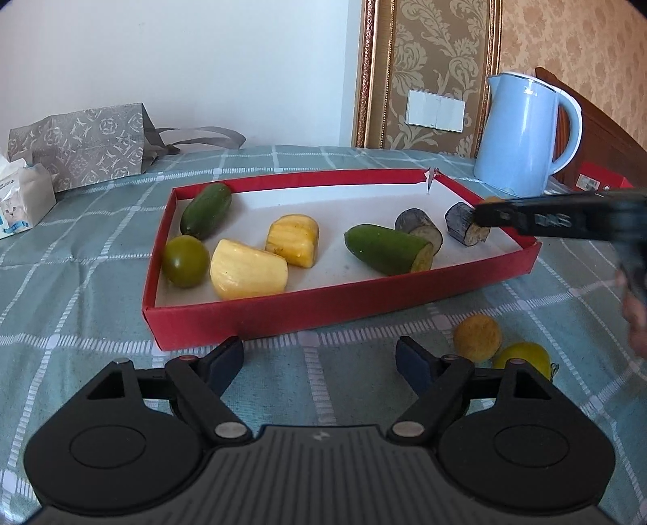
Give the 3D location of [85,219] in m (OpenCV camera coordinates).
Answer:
(-0.289, -0.061, 0.286)

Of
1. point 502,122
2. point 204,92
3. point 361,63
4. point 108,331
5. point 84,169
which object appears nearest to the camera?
point 108,331

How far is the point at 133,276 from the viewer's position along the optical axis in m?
0.211

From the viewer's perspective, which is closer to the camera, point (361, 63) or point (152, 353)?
point (152, 353)

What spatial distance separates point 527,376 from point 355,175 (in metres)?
0.301

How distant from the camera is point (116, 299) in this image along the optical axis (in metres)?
0.186

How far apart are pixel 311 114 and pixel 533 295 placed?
2.160ft

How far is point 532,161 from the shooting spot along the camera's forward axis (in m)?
0.426

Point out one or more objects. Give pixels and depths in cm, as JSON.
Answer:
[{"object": "tan round fruit", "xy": [477, 337], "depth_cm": 15.3}, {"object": "light blue kettle", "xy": [522, 133], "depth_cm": 41.4}, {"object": "cut cucumber", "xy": [386, 249], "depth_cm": 21.1}, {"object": "red tray", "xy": [283, 309], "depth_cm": 15.7}, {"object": "grey patterned bag", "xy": [85, 145], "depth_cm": 34.2}, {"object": "whole green cucumber", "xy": [206, 210], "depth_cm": 24.9}]

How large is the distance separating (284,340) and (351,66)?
2.225 feet

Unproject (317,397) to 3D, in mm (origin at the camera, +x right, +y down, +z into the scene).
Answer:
(-1, 65, 143)

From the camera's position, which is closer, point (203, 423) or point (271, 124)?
point (203, 423)

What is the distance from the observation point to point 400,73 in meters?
0.585

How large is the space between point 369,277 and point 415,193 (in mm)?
199

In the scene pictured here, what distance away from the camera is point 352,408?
0.453 feet

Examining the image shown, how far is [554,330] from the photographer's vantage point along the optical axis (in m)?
0.186

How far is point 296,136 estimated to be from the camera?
714 mm

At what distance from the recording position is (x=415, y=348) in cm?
12.2
